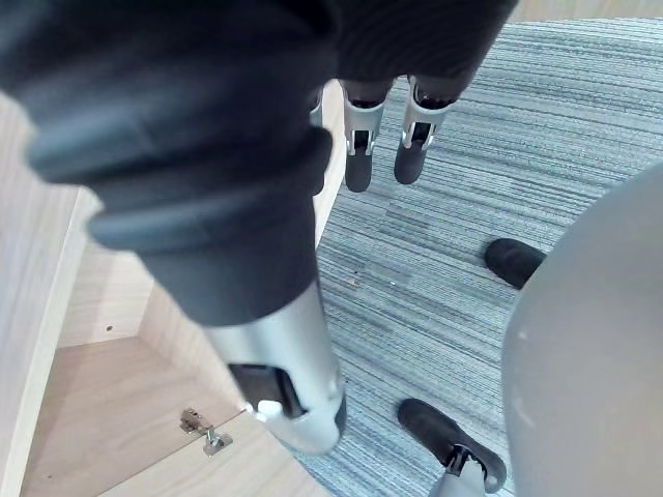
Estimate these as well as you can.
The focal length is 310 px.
The point at <575, 65> is at a depth of 51.3 centimetres.
Of the two, the carpet at <497, 124> and the point at <543, 325>, the one nearest the camera is the point at <543, 325>.
Of the point at <317, 323> and the point at <618, 65>, the camera is closer to the point at <317, 323>.
